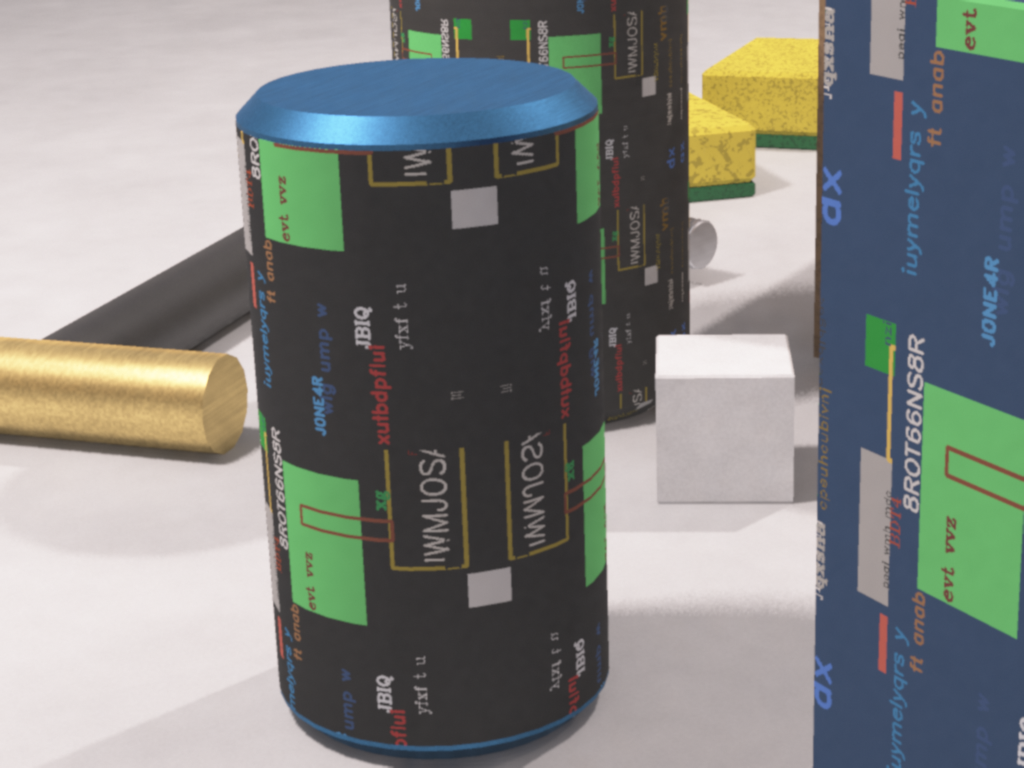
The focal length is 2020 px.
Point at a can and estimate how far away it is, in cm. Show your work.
Pixel: (430, 398)
Opposite edges: (412, 59), (459, 757)
Apparent size = √((459 − 412)² + (757 − 59)²) = 700 px
Physical size ≈ 13.3 cm
Distance = focal length × physical size ÷ apparent size = 2020 × 13.3 ÷ 700 = 38.4 cm
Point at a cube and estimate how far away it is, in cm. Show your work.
Pixel: (724, 419)
Opposite edges: (656, 418), (793, 418)
Apparent size = 793 − 656 = 137 px
Physical size ≈ 3.3 cm
Distance = focal length × physical size ÷ apparent size = 2020 × 3.3 ÷ 137 = 48.7 cm
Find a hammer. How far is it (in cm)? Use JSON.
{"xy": [139, 383], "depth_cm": 53.0}
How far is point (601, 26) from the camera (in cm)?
51.0
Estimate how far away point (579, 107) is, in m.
0.36
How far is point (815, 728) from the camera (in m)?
0.23
